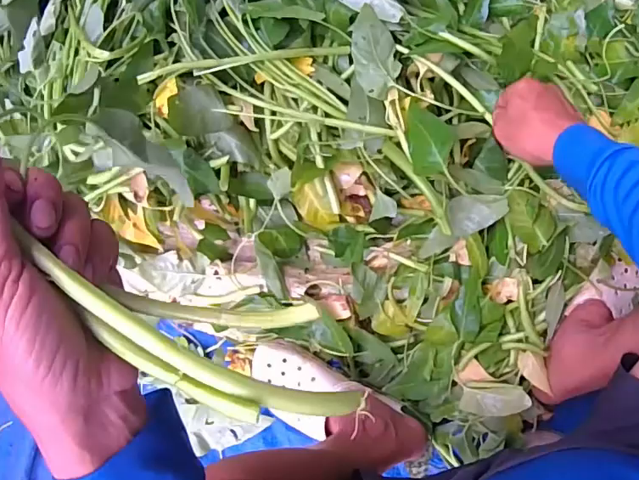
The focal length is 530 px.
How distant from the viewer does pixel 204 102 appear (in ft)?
1.967

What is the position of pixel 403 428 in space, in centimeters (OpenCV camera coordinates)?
(10.3, 24.5, 64.5)

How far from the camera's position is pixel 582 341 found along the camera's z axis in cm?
56.9

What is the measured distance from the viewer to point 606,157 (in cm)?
37.2

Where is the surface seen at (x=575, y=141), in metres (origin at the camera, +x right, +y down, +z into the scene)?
(0.211, -0.088, 0.398)

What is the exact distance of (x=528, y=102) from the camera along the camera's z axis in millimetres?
455

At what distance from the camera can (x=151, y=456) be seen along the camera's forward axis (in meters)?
0.245

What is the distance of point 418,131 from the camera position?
594 mm

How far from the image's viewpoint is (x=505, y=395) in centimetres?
59.9

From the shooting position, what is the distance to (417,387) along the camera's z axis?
0.695m

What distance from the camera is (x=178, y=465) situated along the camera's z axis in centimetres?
26.2

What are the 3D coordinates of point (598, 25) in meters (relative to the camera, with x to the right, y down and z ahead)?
(0.367, -0.314, 0.613)
